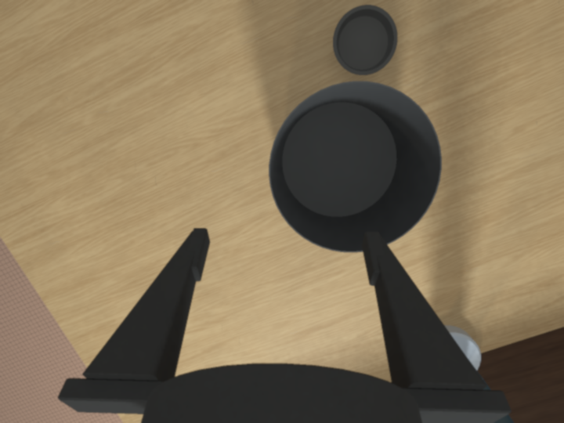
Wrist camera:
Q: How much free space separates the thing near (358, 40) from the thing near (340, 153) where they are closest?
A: 2.8 cm
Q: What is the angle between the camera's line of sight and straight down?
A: 14 degrees
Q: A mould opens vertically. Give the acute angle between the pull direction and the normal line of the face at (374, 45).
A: 0 degrees
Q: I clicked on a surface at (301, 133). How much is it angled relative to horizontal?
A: 0 degrees
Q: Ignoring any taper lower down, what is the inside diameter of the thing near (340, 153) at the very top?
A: 15.9 cm
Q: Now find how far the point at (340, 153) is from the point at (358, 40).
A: 13.2 cm
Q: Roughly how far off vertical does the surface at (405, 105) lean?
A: 1 degree
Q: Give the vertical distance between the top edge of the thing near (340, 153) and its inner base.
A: 10.9 cm
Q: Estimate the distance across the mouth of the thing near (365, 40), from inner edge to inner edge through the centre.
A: 6.5 cm
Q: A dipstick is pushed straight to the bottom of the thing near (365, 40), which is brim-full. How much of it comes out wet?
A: 1.0 cm
